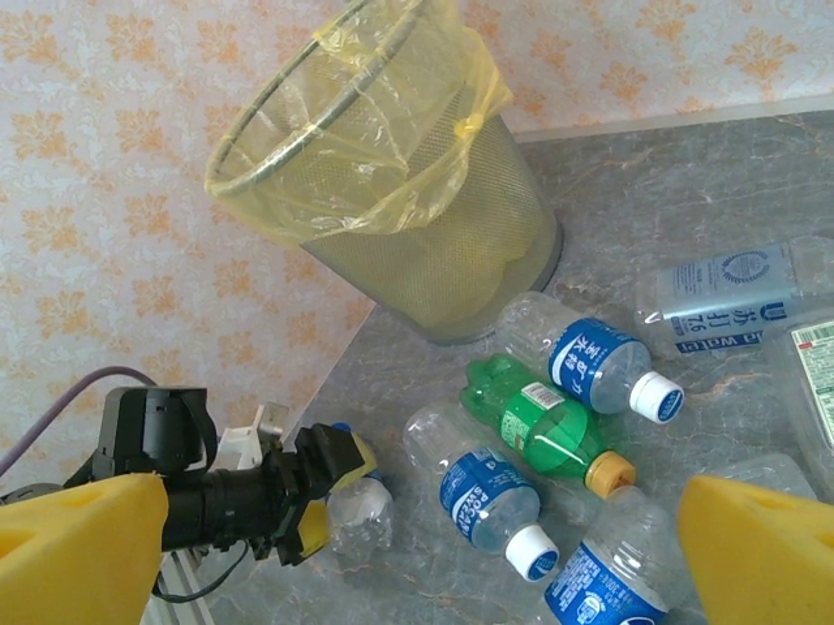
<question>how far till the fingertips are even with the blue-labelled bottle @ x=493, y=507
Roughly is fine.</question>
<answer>around 19 cm</answer>
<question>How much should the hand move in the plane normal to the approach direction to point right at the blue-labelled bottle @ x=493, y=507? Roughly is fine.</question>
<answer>5 cm right and 21 cm down</answer>
